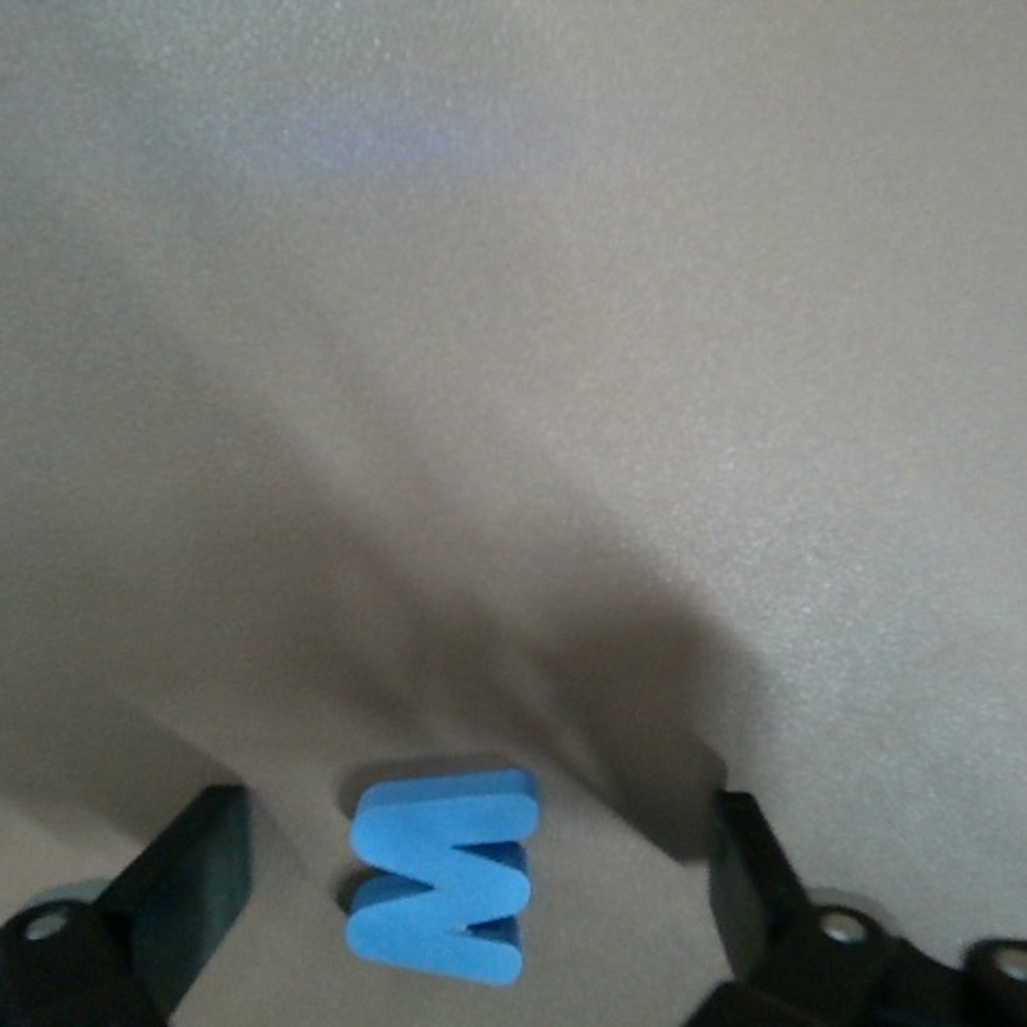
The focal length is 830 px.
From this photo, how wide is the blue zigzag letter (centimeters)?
2.7 centimeters
